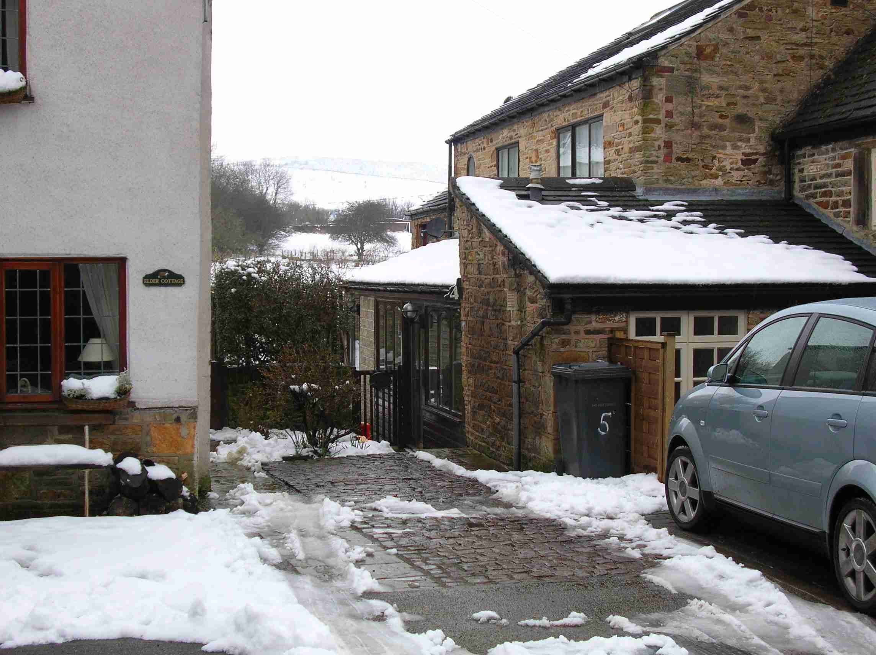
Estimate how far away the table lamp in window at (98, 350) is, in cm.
856.2
